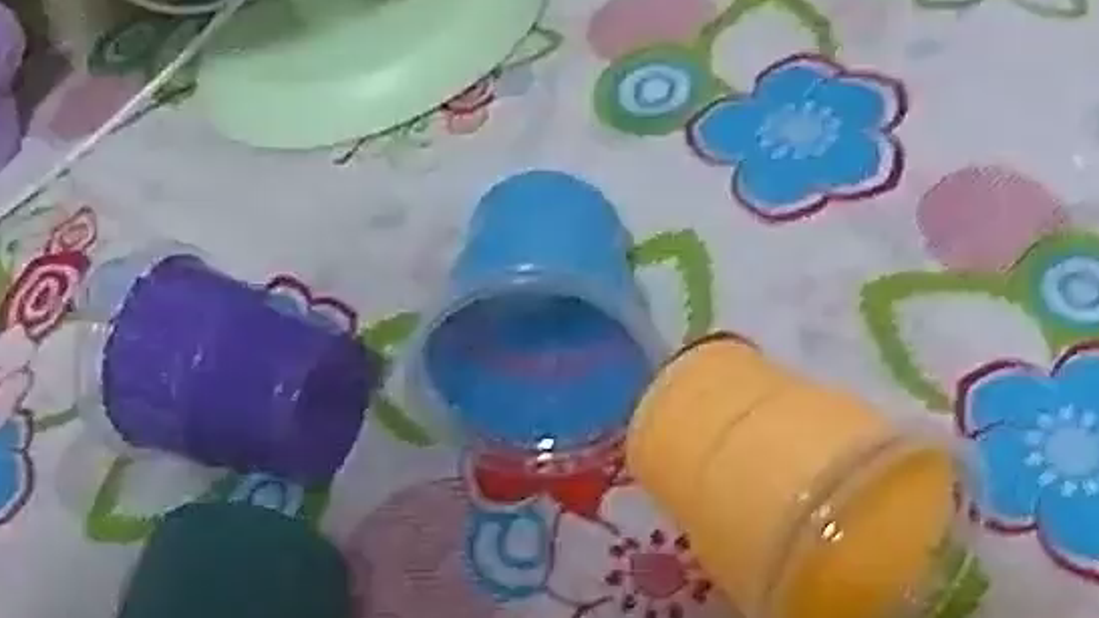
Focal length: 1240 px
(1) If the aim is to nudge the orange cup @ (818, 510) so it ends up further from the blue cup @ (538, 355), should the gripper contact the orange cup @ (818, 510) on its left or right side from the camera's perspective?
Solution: Left
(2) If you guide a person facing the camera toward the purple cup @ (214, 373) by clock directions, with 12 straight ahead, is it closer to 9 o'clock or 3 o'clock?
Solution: 3 o'clock
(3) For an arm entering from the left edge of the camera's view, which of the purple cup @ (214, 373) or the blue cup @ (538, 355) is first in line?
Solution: The purple cup
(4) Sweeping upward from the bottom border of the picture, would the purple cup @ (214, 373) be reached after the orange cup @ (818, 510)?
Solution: Yes
